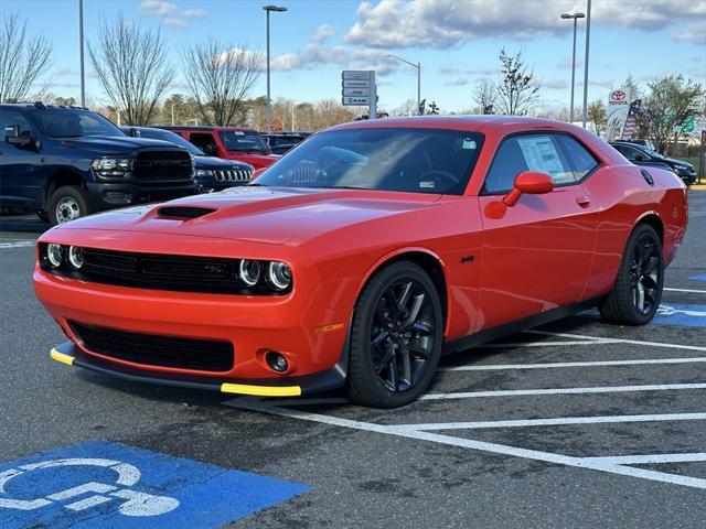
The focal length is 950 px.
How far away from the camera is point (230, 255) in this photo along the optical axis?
4.18m

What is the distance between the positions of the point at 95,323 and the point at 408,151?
2.11 meters

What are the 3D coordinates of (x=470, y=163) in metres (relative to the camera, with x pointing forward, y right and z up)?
(5.50, 0.68, 0.58)

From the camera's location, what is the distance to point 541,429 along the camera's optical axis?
443 cm

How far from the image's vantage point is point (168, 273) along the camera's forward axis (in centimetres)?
436

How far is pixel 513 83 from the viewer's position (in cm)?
4897

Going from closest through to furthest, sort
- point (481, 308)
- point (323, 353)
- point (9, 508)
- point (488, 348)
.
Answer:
point (9, 508) → point (323, 353) → point (481, 308) → point (488, 348)

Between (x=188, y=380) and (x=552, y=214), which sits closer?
(x=188, y=380)

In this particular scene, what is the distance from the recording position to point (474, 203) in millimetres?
5254

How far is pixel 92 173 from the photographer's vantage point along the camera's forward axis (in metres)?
13.7

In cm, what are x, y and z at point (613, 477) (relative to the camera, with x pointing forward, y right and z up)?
(376, 103, -84)

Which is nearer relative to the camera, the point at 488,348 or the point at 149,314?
the point at 149,314

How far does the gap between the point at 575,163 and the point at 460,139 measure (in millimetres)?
1161

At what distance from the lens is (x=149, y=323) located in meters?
4.32

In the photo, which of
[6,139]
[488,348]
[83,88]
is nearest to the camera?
[488,348]

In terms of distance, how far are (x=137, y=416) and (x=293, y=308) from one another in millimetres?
1075

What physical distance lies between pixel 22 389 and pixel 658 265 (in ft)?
15.1

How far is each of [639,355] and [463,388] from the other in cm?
153

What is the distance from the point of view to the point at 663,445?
4188 mm

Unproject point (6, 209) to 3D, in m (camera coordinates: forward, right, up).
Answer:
(14.73, -5.37, 0.84)

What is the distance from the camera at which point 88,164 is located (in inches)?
540

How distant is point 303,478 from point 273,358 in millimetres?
722

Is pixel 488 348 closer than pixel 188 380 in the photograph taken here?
No
